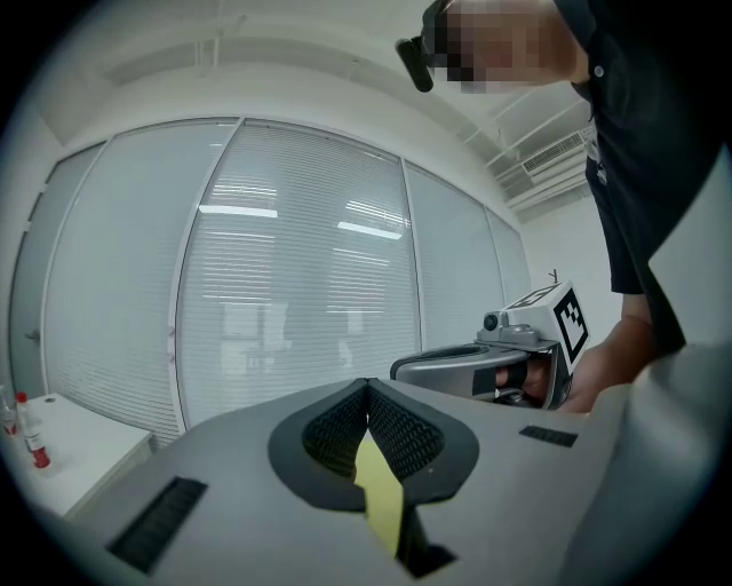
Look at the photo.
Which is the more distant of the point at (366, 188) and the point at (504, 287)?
the point at (504, 287)
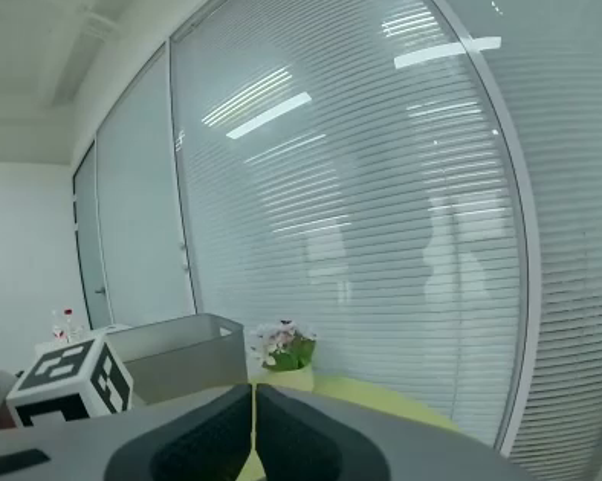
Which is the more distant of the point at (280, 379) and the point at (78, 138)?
the point at (78, 138)
